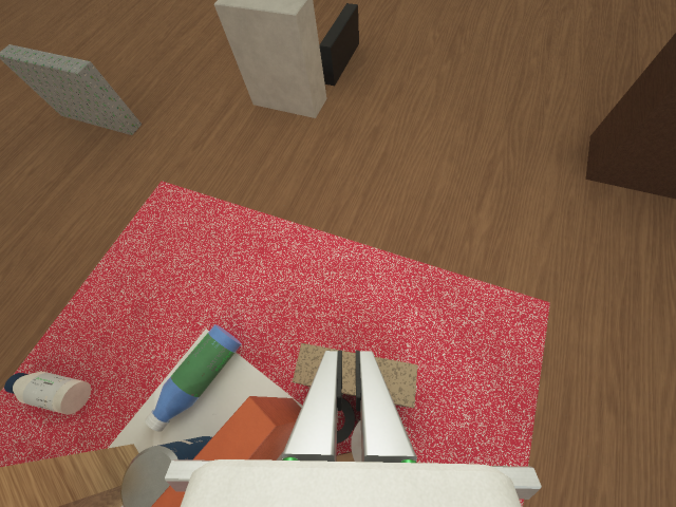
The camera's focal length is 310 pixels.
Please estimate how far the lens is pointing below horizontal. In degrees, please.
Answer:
64 deg
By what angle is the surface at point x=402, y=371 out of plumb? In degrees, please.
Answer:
90 deg
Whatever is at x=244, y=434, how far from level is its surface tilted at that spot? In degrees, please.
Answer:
0 deg
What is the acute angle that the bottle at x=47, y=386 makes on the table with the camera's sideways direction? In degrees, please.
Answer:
11 deg
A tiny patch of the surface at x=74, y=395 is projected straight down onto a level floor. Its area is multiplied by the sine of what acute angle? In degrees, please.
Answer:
0 deg
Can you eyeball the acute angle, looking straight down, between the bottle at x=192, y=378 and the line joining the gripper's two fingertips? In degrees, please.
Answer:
55 deg
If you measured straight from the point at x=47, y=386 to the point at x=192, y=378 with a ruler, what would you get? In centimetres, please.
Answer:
23 cm
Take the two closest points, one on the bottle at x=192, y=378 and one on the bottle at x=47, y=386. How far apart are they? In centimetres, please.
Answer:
13 cm
